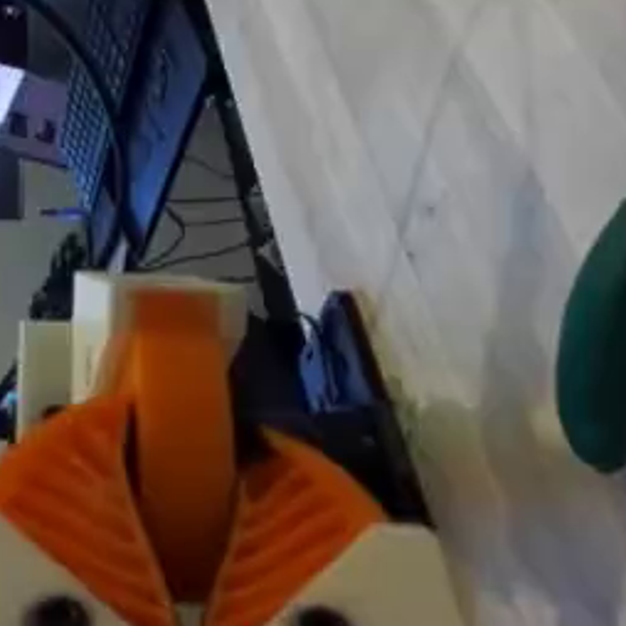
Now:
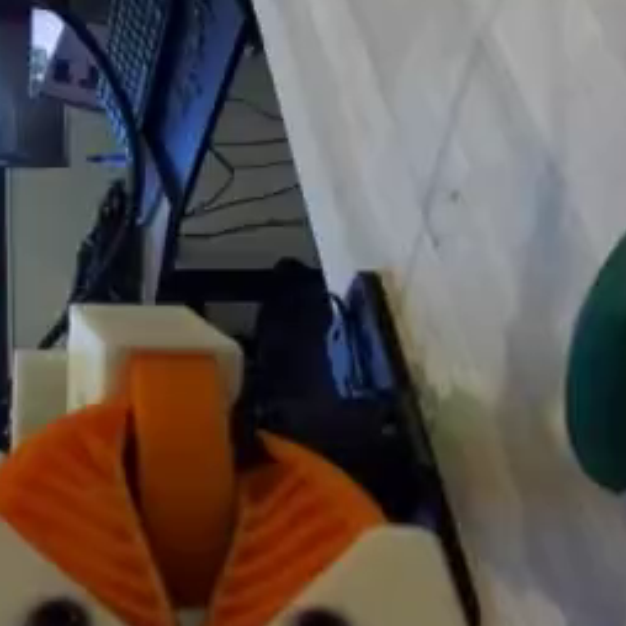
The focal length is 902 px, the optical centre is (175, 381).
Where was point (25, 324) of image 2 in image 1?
out of view
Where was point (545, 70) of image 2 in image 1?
[520, 84]
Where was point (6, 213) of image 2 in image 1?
out of view
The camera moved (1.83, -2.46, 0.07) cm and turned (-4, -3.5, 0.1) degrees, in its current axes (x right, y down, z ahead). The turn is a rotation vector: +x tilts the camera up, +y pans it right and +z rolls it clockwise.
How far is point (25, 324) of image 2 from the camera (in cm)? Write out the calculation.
Match in image 1: out of view, so can't triangulate
Depth: about 269.0 cm
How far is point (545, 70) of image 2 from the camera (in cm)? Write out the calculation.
Match in image 1: (520, 84)
Lens distortion: small
With the camera's turn undone = (520, 84) rotated by (4, 3.5, -0.1) degrees = (594, 3)
Parallax in y = 3 - 70 = -67 px
Pixels from centre = 3 - 381 = -378 px
Depth = (focal length * move down - pixels from centre * move ahead) / parallax = (902 * (-2.46) - (-378) * 0.07) / (-67) = (-2218.92 - (-26.46)) / (-67) = -2192.46 / (-67) = 32.7 cm
